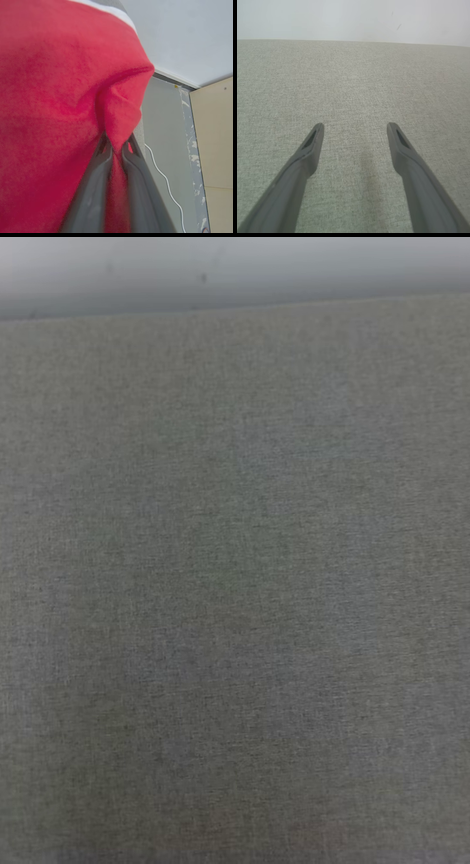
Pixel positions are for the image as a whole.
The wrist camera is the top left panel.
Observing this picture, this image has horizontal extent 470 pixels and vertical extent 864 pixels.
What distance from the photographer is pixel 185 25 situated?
513 millimetres

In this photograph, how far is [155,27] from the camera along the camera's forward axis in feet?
1.700

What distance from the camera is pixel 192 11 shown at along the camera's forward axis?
466mm

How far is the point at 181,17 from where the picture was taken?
0.485m

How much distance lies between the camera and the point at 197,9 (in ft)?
1.504
